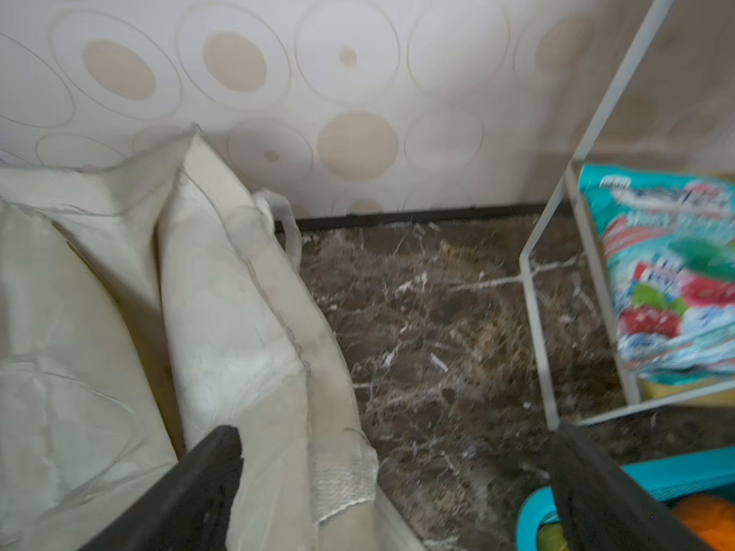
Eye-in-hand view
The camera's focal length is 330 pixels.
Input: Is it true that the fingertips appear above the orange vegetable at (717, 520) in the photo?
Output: yes
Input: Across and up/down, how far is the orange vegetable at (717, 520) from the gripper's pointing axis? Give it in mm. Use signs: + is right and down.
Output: [272, 218]
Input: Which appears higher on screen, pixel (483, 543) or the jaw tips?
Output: the jaw tips
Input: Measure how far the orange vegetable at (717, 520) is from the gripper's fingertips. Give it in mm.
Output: 360
